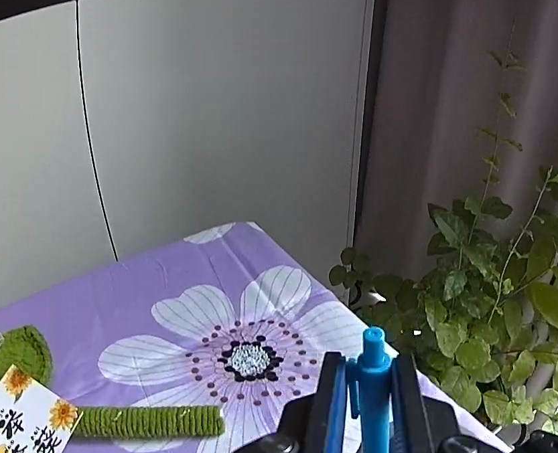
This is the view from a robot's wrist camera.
point (489, 409) camera depth (cm): 50.7
est. distance point (177, 395) to point (119, 215) (cm): 42.7
point (349, 9) or point (264, 310) farther away: point (349, 9)
more distant: point (108, 319) or point (177, 395): point (108, 319)
point (281, 193) distance to camera (cm): 82.2
distance camera to point (119, 215) (cm): 65.8
